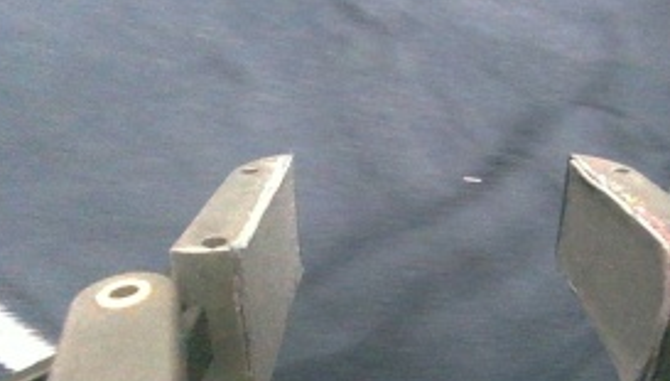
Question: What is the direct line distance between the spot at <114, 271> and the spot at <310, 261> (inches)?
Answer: 2.2in

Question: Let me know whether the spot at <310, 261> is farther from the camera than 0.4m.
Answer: no

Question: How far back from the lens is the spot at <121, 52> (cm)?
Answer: 22.3cm

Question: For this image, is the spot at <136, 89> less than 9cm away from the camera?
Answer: no

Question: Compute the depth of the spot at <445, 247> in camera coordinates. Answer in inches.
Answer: 6.7in

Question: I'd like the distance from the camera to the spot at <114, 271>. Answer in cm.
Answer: 15.9cm

